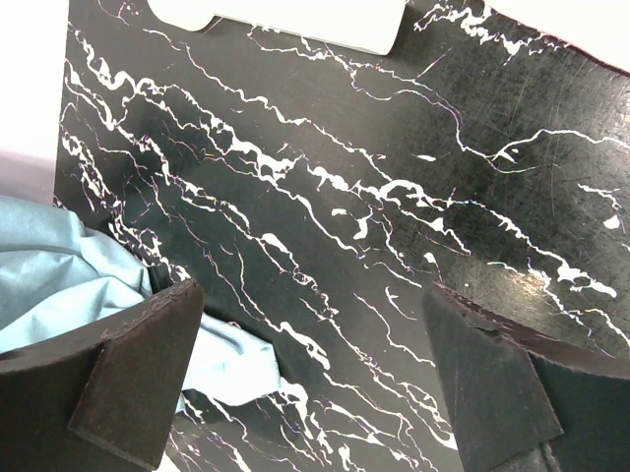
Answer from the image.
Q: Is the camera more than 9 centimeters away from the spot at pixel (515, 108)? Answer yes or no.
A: yes
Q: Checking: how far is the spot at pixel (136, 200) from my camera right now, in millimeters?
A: The camera is 395 millimeters from the spot at pixel (136, 200).
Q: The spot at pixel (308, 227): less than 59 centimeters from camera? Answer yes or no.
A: yes
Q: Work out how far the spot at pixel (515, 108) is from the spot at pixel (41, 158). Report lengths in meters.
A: They're about 0.516 meters apart.
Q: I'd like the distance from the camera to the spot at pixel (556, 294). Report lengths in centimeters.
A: I'd estimate 19.8 centimeters.
